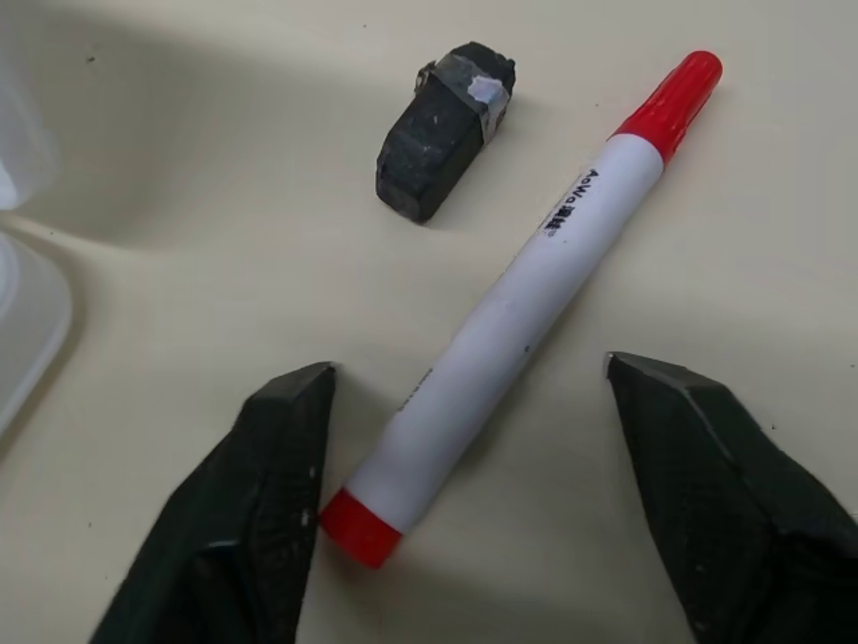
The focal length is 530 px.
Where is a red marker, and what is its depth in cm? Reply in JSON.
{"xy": [519, 305], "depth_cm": 9.5}
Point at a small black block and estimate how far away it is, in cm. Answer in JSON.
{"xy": [439, 132], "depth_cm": 10.1}
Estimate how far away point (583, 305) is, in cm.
10.6
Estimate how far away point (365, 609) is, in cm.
8.8
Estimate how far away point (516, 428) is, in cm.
9.9
